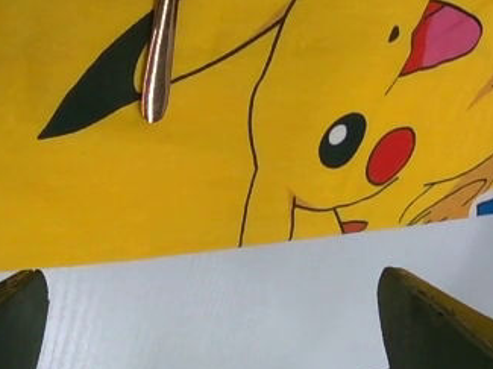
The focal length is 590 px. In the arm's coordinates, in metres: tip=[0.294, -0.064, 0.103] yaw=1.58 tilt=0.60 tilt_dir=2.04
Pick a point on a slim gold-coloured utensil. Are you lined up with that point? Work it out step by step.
Slim gold-coloured utensil: at (157, 84)
Going straight down, the gripper lands at: (81, 138)
Error right in the picture ~ 0.031 m
Error up in the picture ~ 0.014 m
Picture right, in the arm's axes = (cos(yaw), sin(yaw)) = (cos(1.58), sin(1.58)) = (-0.009, 1.000)
Picture up, in the arm's axes = (-sin(yaw), cos(yaw)) = (-1.000, -0.009)
Move = error right * picture right + error up * picture up = 0.031 * (-0.009, 1.000) + 0.014 * (-1.000, -0.009) = (-0.014, 0.031) m
Goal = tip + move = (0.294, -0.064) + (-0.014, 0.031) = (0.280, -0.033) m
Length of the move = sqrt((-0.014)**2 + 0.031**2) = 0.034 m
Lined up (within 0.02 m)? 0.034 >= 0.02, so no
